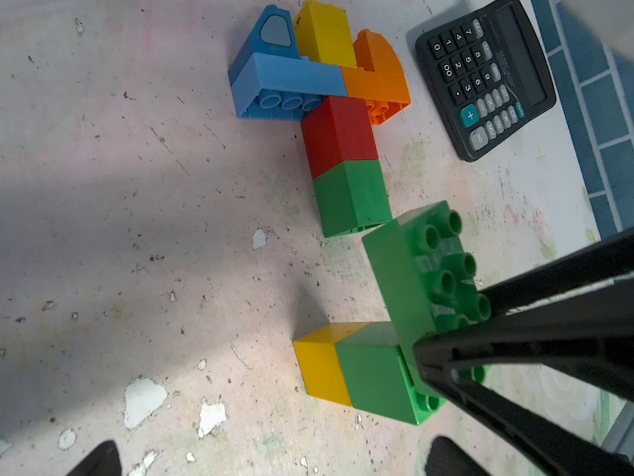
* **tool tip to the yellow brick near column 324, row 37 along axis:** 18.1cm
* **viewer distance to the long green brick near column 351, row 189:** 20.2cm
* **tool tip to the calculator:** 37.9cm
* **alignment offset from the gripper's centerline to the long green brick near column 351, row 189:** 4.6cm to the right, then 2.7cm up
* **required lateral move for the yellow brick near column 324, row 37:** right
